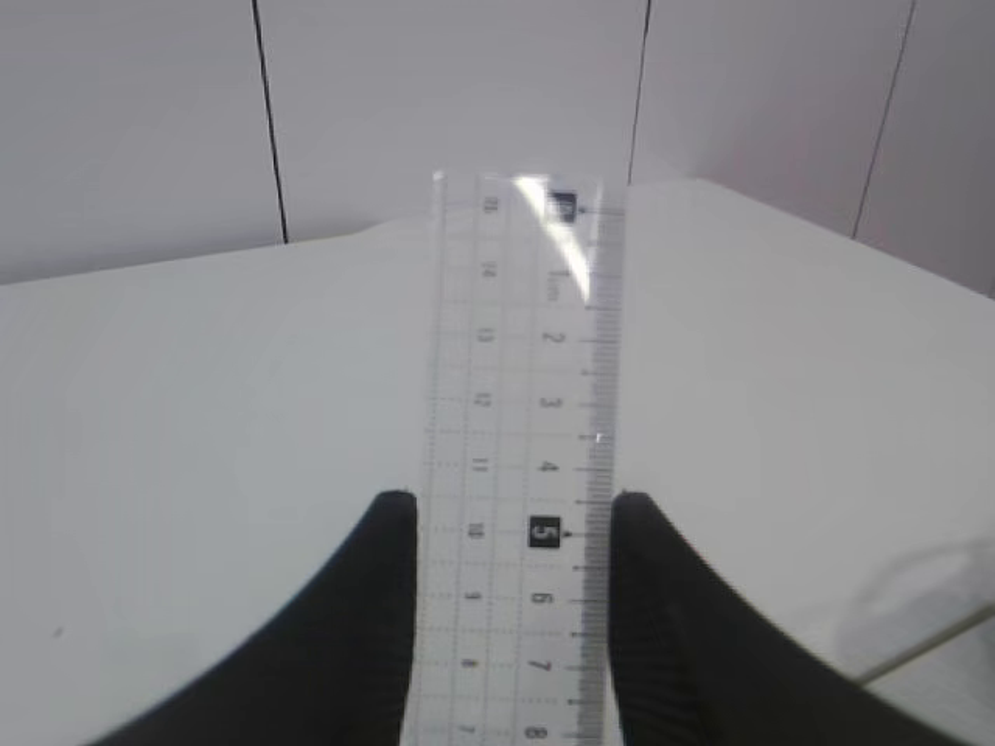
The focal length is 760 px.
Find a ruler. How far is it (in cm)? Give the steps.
Position in the image: (526, 333)
Edges: (425, 459), (612, 464)
Size in the image = √((612 − 425)² + (464 − 459)²) = 187 px
Real size ≈ 2.8 cm
Depth = focal length × real size / size in the image = 760 × 2.8 / 187 = 11.4 cm
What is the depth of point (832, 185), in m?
1.045
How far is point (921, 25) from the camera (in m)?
0.970
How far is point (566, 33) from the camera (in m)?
0.772
